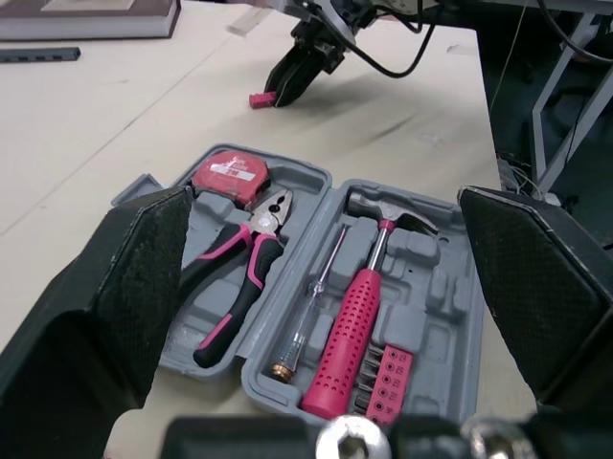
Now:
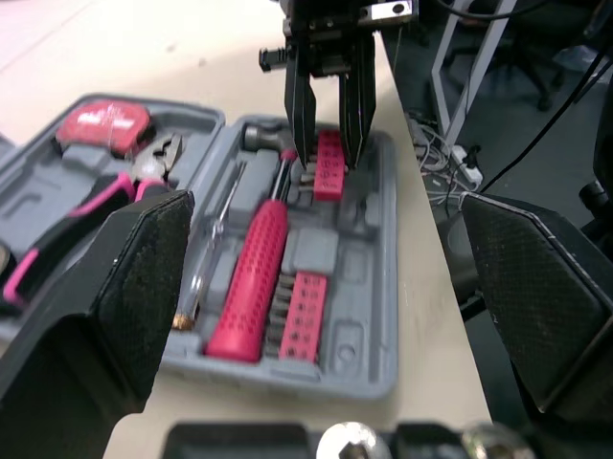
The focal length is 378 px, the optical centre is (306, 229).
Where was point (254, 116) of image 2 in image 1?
[359, 181]
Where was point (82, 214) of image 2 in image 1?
[210, 259]
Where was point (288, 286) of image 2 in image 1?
[377, 356]
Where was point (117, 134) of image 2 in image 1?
[240, 185]
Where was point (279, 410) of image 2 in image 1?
out of view
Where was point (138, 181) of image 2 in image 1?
[255, 233]
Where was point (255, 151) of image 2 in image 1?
[357, 217]
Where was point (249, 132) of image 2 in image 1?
[353, 197]
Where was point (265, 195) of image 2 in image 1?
[363, 262]
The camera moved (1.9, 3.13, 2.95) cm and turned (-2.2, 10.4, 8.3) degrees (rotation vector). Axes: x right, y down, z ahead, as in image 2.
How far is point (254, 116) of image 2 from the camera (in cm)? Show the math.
Match in image 1: (359, 181)
Lens distortion: small
Without the rotation = (359, 181) rotated by (2.2, -10.4, -8.3) degrees = (282, 164)
Disparity in y = 164 − 116 = 48 px
Pixels from centre = 164 − 229 = -65 px
Depth = (focal length × move down − pixels from centre × move ahead) ÷ disparity = (378 × 3.13 − (-65) × 2.95) ÷ 48 = (1183.14 − (-191.75)) ÷ 48 = 1374.89 ÷ 48 = 28.6 cm
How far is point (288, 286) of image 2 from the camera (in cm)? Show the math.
Match in image 1: (377, 356)
Lens distortion: small
Without the rotation = (377, 356) rotated by (2.2, -10.4, -8.3) degrees = (323, 331)
Disparity in y = 331 − 286 = 45 px
Pixels from centre = 331 − 229 = 102 px
Depth = (focal length × move down − pixels from centre × move ahead) ÷ disparity = (378 × 3.13 − 102 × 2.95) ÷ 45 = (1183.14 − 300.9) ÷ 45 = 882.24 ÷ 45 = 19.6 cm
